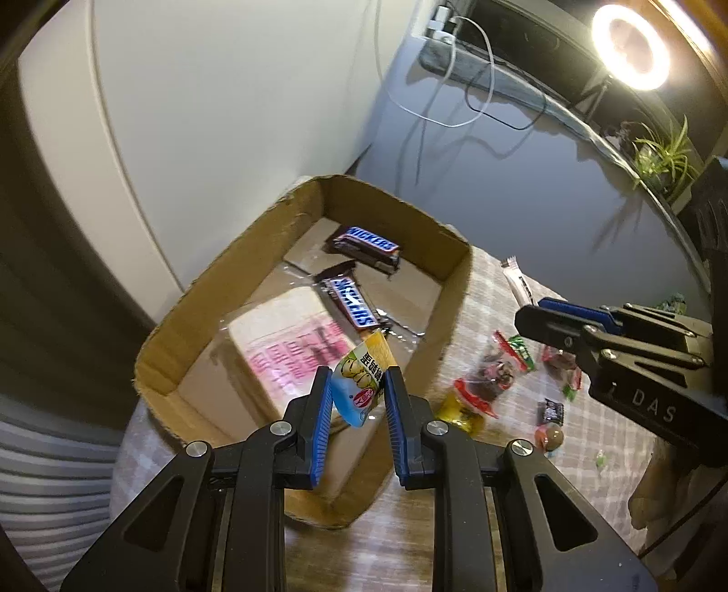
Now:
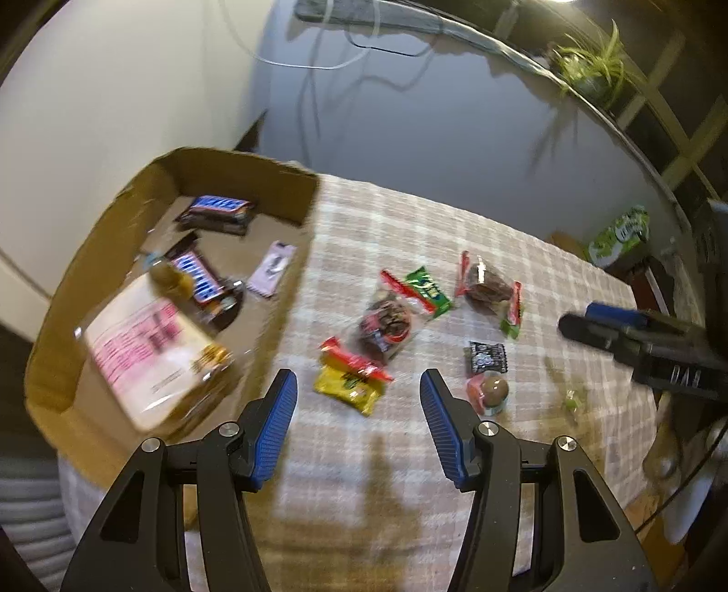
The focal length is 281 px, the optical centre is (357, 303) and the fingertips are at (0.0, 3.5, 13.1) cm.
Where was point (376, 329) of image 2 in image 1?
[494, 377]
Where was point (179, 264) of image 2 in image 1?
[339, 287]
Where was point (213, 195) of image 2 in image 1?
[364, 229]
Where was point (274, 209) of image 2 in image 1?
[417, 259]
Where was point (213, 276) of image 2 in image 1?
[369, 306]
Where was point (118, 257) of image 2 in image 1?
[264, 259]
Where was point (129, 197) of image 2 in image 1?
[287, 205]
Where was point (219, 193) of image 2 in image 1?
[369, 229]
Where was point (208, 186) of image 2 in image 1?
[356, 218]
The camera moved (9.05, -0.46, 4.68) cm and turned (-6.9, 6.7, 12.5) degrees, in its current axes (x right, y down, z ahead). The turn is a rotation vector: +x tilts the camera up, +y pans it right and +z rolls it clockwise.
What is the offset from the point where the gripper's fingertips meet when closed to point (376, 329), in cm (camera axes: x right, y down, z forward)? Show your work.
Match in image 1: (494, 377)
Lens distortion: too large to triangulate
Depth by eye: about 19.4 cm
Right of the camera = (x - centre x) * depth / focal length = (376 - 357) * 19.4 / 281 = 1.3 cm
Down from the camera = (y - centre y) * depth / focal length = (329 - 303) * 19.4 / 281 = 1.8 cm
From the fingertips = (right, down, depth) - fingertips = (1.3, 1.8, 19.4) - (0.0, 3.5, 13.1) = (1.3, -1.7, 6.3) cm
Between the fingers? no
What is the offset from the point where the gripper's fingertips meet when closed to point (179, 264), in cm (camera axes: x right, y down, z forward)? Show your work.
Match in image 1: (339, 287)
Lens distortion: too large to triangulate
Depth by eye: about 18.6 cm
Right of the camera: about -13.9 cm
Down from the camera: about -3.0 cm
From the fingertips = (right, down, depth) - fingertips = (-13.9, -3.0, 18.6) - (0.0, 3.5, 13.1) = (-13.9, -6.5, 5.5) cm
Between the fingers? no
